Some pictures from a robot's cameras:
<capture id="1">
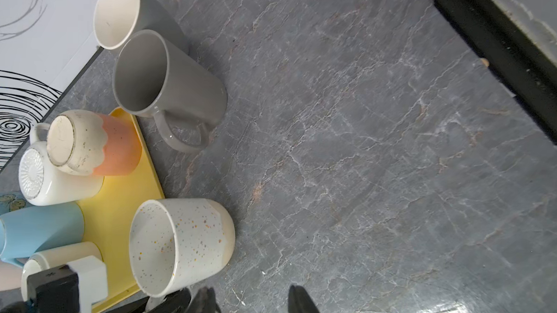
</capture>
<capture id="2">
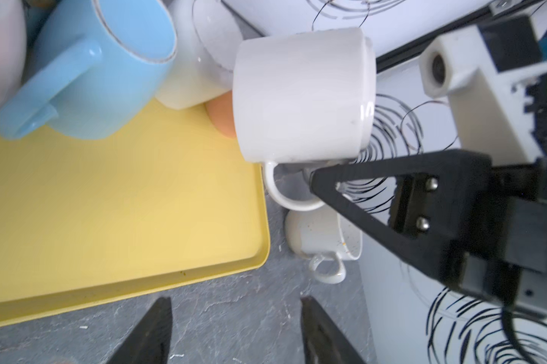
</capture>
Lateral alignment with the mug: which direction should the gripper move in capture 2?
Left.

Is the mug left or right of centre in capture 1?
Left.

